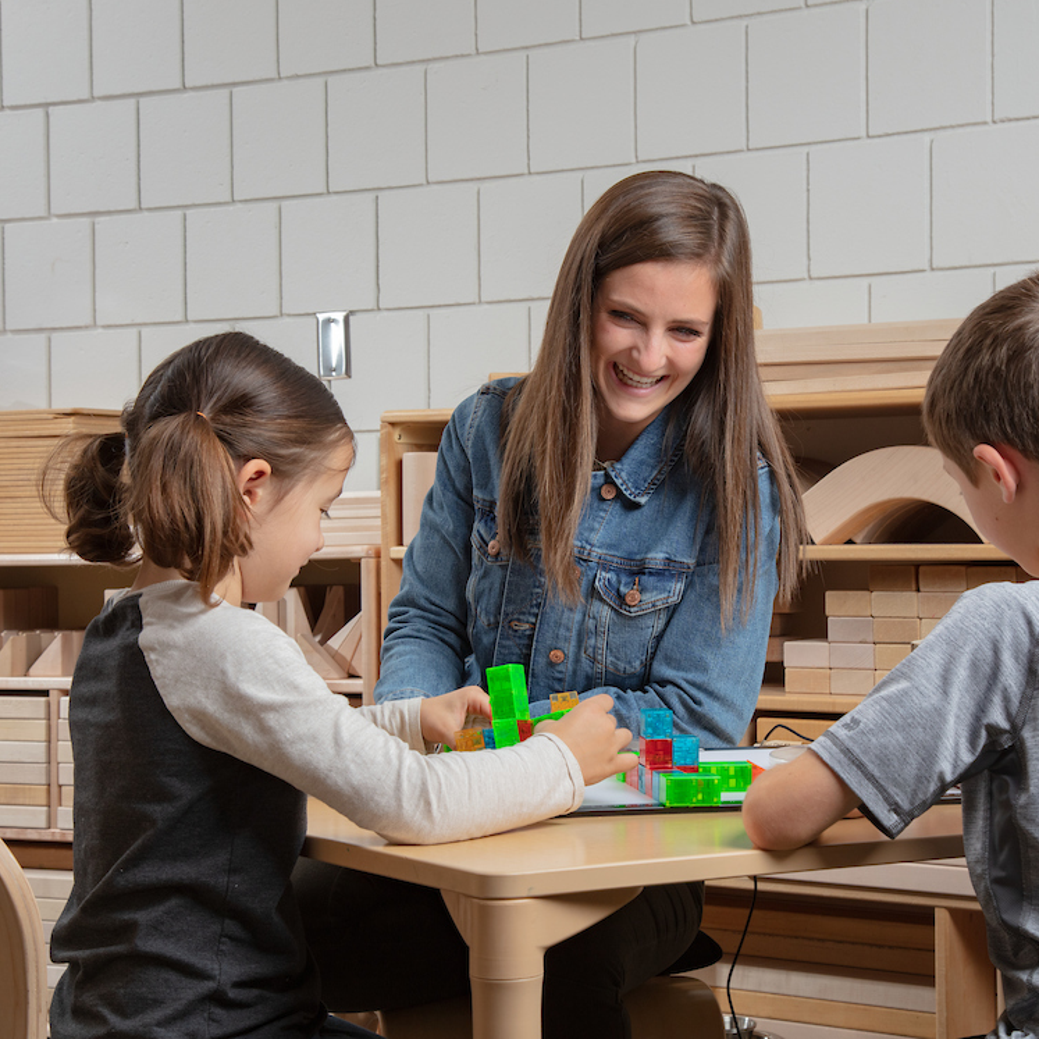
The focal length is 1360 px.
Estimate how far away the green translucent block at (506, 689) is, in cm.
140.5
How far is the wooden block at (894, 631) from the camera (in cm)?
242.2
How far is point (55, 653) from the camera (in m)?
3.04
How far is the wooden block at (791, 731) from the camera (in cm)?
249.4
